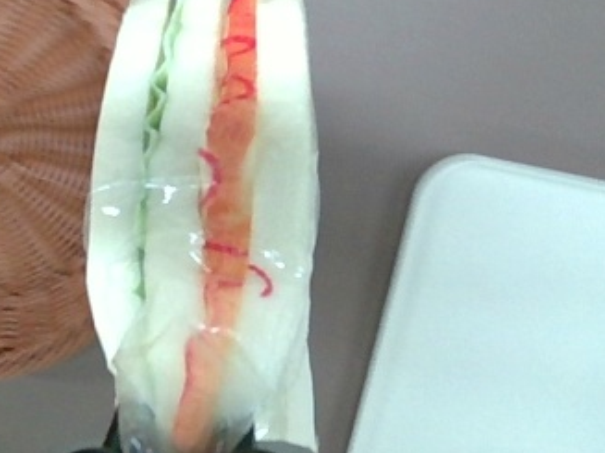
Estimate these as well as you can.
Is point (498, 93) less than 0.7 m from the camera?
yes
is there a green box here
no
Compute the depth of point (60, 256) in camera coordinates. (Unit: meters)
~0.457 m
